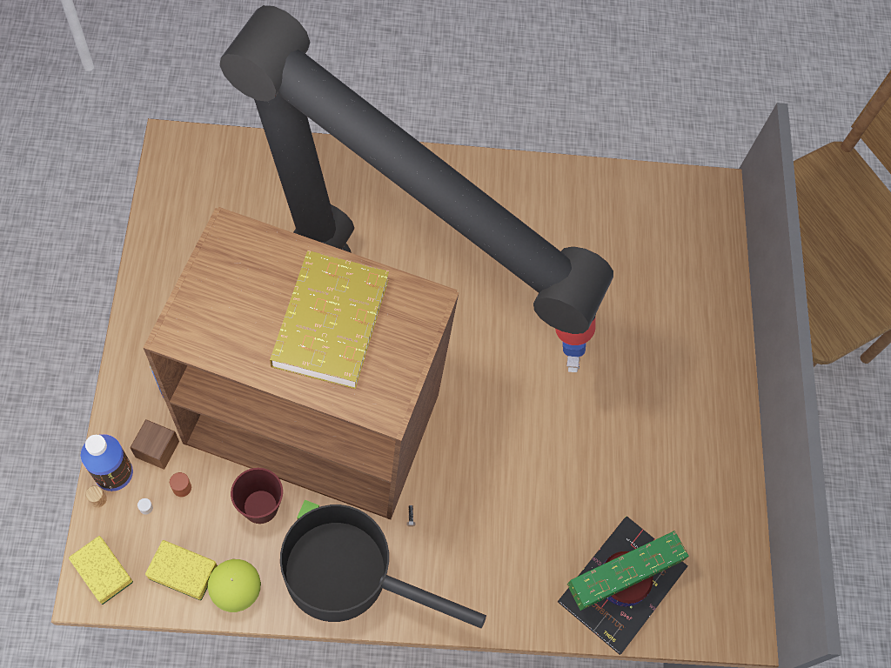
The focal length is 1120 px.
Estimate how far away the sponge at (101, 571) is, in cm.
183.4
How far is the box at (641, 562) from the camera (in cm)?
186.0
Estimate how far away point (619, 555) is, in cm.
182.7
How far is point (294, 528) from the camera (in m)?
1.77
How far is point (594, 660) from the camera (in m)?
2.51
